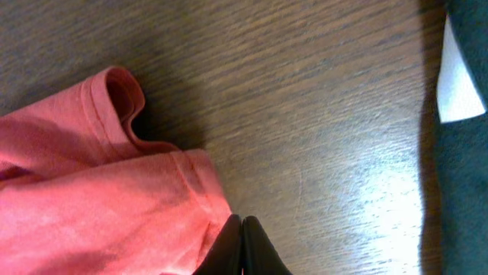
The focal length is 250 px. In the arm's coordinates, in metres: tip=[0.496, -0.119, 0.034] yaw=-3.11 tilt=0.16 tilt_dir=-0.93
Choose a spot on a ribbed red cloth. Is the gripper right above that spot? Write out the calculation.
Ribbed red cloth: at (114, 206)
Going straight down, the gripper lands at: (248, 179)
Offset right in the image ≈ -0.056 m
Offset up in the image ≈ 0.001 m
Image right, in the arm's axes = (cos(yaw), sin(yaw)) = (cos(-3.11), sin(-3.11)) = (-1.000, -0.032)
Image up, in the arm's axes = (-sin(yaw), cos(yaw)) = (0.032, -1.000)
Move = offset right × image right + offset up × image up = -0.056 × (-1.000, -0.032) + 0.001 × (0.032, -1.000) = (0.056, 0.001) m
New position = tip + move = (0.496, -0.119) + (0.056, 0.001) = (0.552, -0.118) m
Length of the move = √(0.056² + 0.001²) = 0.056 m
Lined up (within 0.02 m)? 0.056 ≥ 0.02, so no
